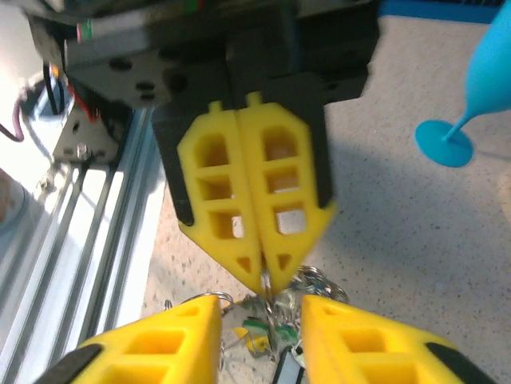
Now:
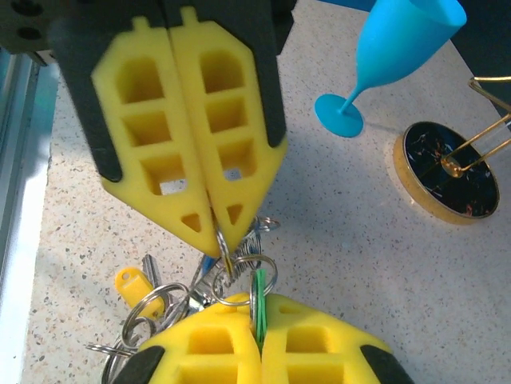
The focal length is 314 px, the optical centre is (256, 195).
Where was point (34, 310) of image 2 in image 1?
[145, 305]
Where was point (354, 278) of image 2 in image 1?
[447, 325]
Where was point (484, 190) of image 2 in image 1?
out of view
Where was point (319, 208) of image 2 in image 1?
[412, 242]
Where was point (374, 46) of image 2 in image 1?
[487, 72]
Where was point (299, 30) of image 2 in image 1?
[403, 53]
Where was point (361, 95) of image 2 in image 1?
[471, 121]
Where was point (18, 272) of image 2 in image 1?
[137, 271]
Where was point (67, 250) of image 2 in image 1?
[173, 258]
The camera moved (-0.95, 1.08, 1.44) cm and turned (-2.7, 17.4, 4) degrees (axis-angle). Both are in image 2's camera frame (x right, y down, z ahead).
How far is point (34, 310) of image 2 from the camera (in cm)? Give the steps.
In image 1: (145, 305)
Lens distortion: small
Without the rotation = (145, 305) rotated by (2.7, -17.4, -4) degrees = (33, 318)
Disparity in y = 318 - 310 = 8 px, too small to triangulate
Depth by eye ≈ 22.3 cm
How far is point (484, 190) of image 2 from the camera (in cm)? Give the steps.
In image 1: out of view, so can't triangulate
Depth by eye ≈ 41.6 cm
